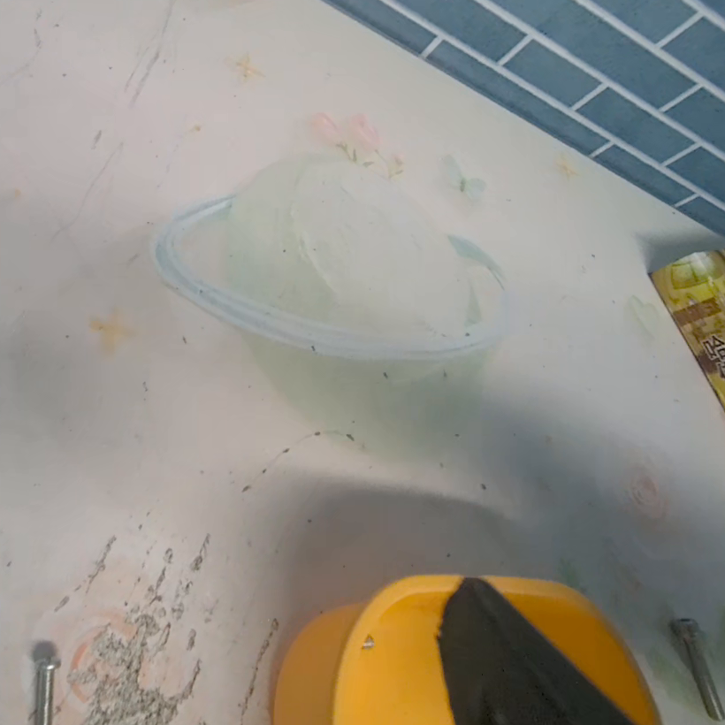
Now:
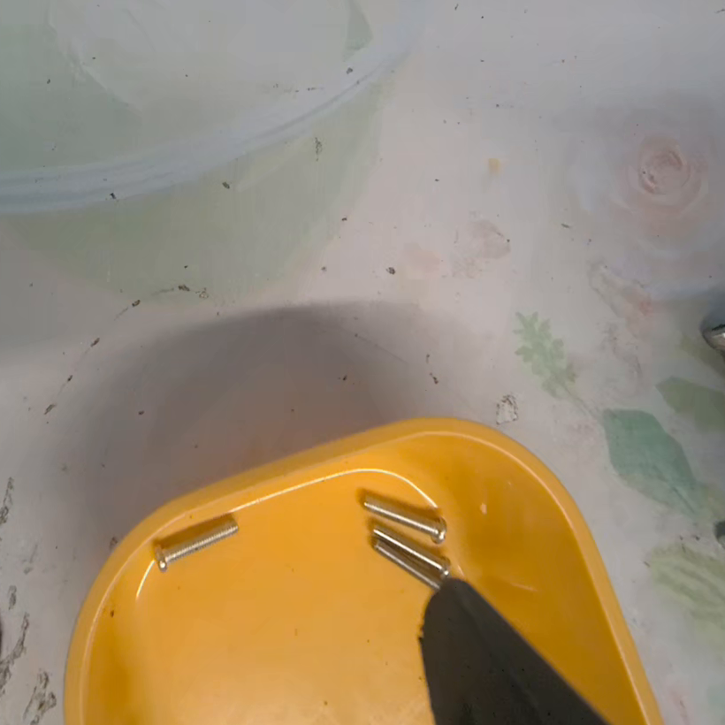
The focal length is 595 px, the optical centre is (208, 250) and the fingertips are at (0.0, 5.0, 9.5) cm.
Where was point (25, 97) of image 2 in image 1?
[267, 253]
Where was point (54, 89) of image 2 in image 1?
[286, 257]
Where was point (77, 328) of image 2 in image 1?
[275, 434]
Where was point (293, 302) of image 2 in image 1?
[420, 481]
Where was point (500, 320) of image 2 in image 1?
[549, 555]
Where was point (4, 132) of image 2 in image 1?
[250, 270]
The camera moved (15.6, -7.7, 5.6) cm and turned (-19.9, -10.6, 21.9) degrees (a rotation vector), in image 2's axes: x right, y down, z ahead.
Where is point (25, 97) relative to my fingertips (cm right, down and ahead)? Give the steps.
Same point in image 1: (267, 253)
Lens distortion: small
Corrected for the turn = (267, 253) rotated by (19.9, 10.6, -21.9) degrees = (342, -9)
Parallax in x = 342 - 25 = 317 px
Pixels from centre = 342 - 208 = 134 px
Depth = (focal length * move right - pixels from centre * move ahead) / parallax = (595 * 15.6 - 134 * 5.6) / 317 = (9282 - 750.4) / 317 = 8531.6 / 317 = 26.9 cm
Right of the camera ≈ -8.3 cm
Down from the camera ≈ -6.5 cm
Offset = (right, down, depth) - fingertips = (-8.3, -6.5, 26.9) - (0.0, 5.0, 9.5) = (-8.3, -11.5, 17.4) cm
Would closing now pinch that exact spot? no
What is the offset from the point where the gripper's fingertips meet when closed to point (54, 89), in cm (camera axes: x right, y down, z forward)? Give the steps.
Same point in image 1: (286, 257)
Lens distortion: small
Corrected for the turn = (286, 257) rotated by (19.9, 10.6, -21.9) degrees = (364, -14)
Parallax in x = 364 - 54 = 310 px
Pixels from centre = 364 - 208 = 156 px
Depth = (focal length * move right - pixels from centre * move ahead) / parallax = (595 * 15.6 - 156 * 5.6) / 310 = (9282 - 873.6) / 310 = 8408.4 / 310 = 27.1 cm
Right of the camera ≈ -7.0 cm
Down from the camera ≈ -6.9 cm
Offset = (right, down, depth) - fingertips = (-7.0, -6.9, 27.1) - (0.0, 5.0, 9.5) = (-7.0, -11.9, 17.6) cm
Would closing now pinch that exact spot? no
